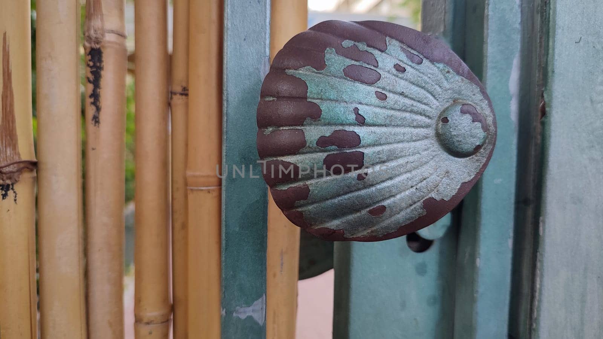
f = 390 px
### Does the metal shell ornament fit in 100 mm of space side to side? Yes or no?
yes

### What is the distance between the camera and the metal shell ornament, in millimeters? Tell me briefly.
Its depth is about 134 mm.

